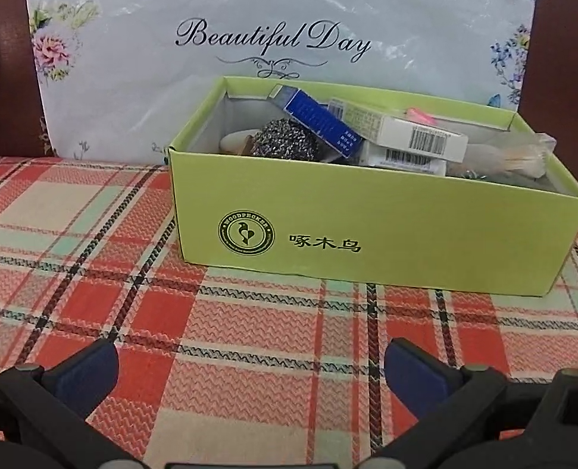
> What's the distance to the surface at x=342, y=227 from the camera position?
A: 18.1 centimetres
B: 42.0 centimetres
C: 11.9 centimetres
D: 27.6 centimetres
D
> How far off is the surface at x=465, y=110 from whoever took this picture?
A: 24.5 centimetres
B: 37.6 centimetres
B
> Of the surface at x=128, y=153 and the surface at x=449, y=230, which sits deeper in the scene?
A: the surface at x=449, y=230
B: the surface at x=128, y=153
B
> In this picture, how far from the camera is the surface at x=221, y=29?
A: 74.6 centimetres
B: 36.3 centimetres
B
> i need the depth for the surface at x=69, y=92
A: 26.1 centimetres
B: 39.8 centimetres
B
